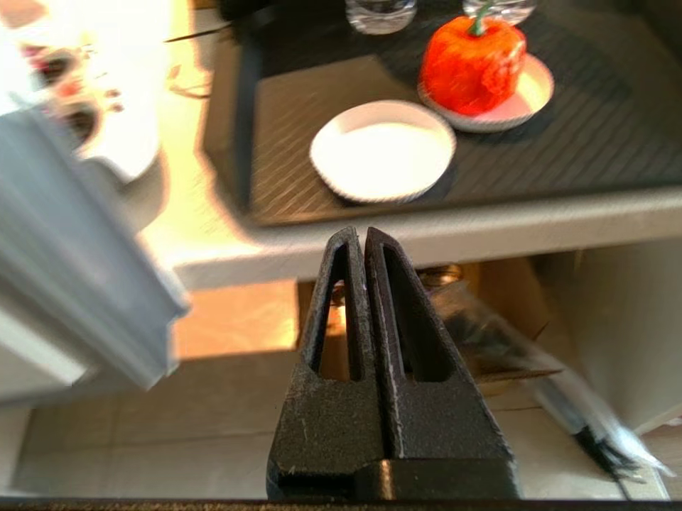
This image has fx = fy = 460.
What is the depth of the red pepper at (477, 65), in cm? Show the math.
True span ~ 7.9 cm
Opposite edges: (426, 50), (518, 78)
Span in pixels = sqrt((518 - 426)**2 + (78 - 50)**2) = 96 px
Depth = focal length * true span / span in pixels = 460 * 7.9 / 96 = 37.9 cm
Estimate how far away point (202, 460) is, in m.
1.040
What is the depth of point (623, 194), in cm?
34.1
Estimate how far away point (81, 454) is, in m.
1.070
